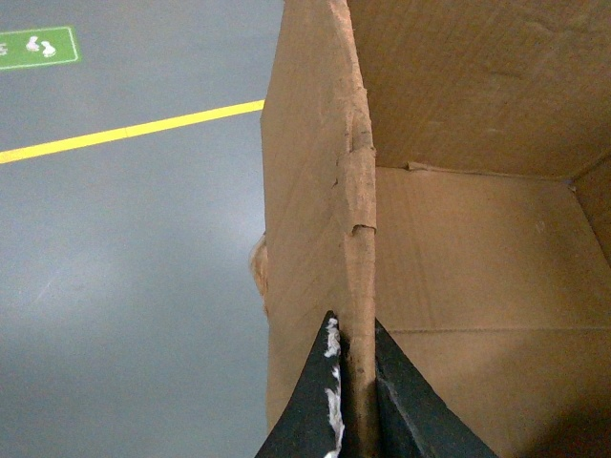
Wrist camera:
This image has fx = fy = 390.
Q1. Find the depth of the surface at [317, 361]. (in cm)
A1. 7.4

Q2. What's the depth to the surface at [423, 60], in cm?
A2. 24.3

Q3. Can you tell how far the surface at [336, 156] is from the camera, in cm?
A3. 10.2

